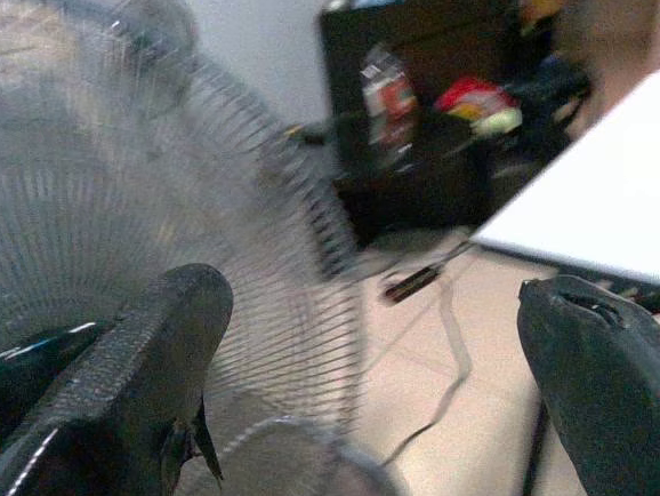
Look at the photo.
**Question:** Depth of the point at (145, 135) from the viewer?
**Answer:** 236 millimeters

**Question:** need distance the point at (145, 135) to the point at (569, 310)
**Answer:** 219 millimeters

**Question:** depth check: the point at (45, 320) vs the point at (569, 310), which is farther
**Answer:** the point at (45, 320)

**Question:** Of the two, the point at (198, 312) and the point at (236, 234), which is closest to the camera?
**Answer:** the point at (198, 312)

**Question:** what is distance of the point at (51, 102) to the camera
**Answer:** 212 millimeters

